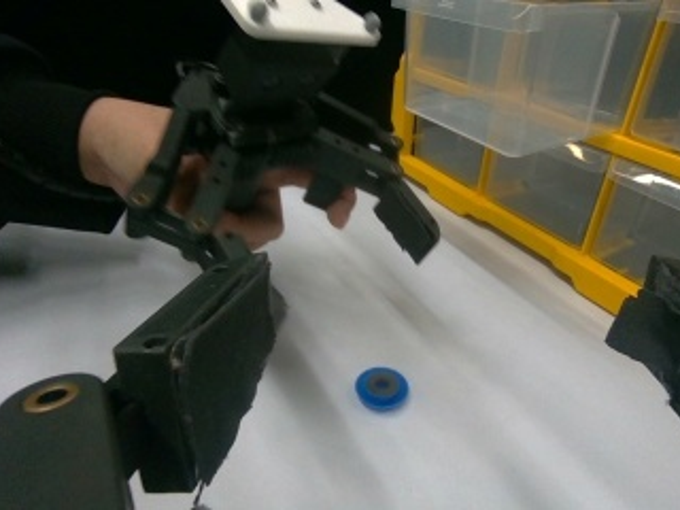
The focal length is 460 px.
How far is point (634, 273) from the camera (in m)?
0.33
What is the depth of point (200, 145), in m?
0.22
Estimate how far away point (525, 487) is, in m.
0.21
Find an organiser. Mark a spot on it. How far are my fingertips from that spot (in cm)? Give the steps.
Where the fingertips would meet: at (443, 281), depth ≈ 11.2 cm
Organiser: at (521, 69), depth ≈ 24.7 cm
Forward = object depth − fingertip depth = 24.7 − 11.2 = 13.5 cm
Right of the fingertips ≈ 5.3 cm
Down from the fingertips ≈ -10.6 cm
Total distance = √(forward² + right² + down²) = √(13.5² + 5.3² + (-10.6)²) = 18.0 cm
